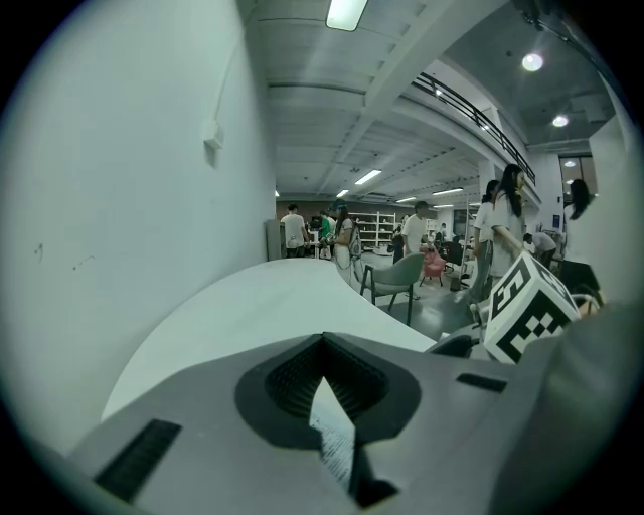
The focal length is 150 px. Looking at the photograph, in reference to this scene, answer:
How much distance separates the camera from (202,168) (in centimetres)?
42.6

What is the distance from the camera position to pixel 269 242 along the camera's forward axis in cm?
154.8

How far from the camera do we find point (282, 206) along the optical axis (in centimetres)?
493.5

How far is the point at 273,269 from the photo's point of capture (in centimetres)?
75.5

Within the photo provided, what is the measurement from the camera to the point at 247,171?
0.901 m

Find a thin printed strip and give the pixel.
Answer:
(331, 438)

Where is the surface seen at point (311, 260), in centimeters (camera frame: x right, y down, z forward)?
(-5.5, 0.6, 97.1)

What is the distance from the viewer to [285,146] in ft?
8.185

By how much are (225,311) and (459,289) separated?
382.2 cm

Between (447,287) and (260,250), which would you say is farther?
(447,287)

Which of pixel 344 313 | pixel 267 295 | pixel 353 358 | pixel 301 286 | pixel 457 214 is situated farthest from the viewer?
pixel 457 214

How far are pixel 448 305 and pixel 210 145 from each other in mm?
2843

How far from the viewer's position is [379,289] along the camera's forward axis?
124.2 cm

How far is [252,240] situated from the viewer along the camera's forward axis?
42.89 inches

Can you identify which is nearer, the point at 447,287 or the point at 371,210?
the point at 447,287

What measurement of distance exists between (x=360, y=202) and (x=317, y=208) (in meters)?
1.556

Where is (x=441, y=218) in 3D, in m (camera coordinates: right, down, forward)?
(4.446, -1.486, 4.619)

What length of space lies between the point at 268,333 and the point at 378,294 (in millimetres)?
1167
